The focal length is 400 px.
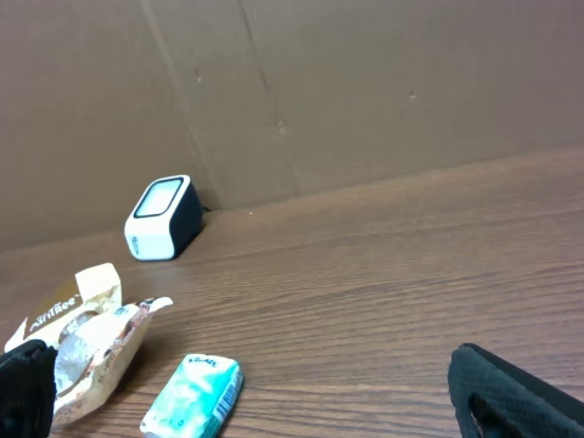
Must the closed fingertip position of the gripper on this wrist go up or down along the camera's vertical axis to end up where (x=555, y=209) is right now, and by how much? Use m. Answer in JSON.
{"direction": "up", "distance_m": 0.044}

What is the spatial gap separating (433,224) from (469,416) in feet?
1.335

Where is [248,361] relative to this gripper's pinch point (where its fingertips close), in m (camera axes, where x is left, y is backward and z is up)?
(0.032, -0.262, -0.095)

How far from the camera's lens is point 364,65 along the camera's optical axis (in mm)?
547

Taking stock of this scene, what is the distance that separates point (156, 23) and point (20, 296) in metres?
0.491

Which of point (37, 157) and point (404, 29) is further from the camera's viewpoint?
point (37, 157)

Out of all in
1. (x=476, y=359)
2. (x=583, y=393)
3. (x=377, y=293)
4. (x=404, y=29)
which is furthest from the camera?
(x=404, y=29)

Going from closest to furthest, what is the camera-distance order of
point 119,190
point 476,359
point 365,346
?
point 476,359, point 365,346, point 119,190

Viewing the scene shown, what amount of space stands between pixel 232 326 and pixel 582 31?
20.87 inches

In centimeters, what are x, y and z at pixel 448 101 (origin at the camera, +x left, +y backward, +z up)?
(-21.2, -55.2, 16.0)

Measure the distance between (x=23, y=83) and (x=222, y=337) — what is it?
2.004 feet

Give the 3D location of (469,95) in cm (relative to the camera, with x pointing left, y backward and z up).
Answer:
(-23.6, -54.5, 16.5)

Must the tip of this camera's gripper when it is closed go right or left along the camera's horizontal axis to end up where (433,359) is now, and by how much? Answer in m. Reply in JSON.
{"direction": "right", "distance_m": 0.115}

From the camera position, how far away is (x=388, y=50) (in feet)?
1.750

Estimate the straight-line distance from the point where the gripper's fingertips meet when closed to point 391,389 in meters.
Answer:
0.234

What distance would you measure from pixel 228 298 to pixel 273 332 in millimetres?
91

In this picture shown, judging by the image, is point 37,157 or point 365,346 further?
point 37,157

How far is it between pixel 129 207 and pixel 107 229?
90 millimetres

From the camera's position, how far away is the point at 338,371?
12.67 inches

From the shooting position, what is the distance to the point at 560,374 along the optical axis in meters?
0.274

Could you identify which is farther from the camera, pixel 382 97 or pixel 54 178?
pixel 54 178

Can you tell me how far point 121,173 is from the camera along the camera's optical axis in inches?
28.22

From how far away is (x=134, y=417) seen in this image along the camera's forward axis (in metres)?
0.332

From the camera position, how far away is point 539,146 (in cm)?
56.2

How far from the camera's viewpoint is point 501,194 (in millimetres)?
490

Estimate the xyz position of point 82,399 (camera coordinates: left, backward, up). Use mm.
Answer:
(181, -325, -156)

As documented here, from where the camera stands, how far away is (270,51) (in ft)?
1.836
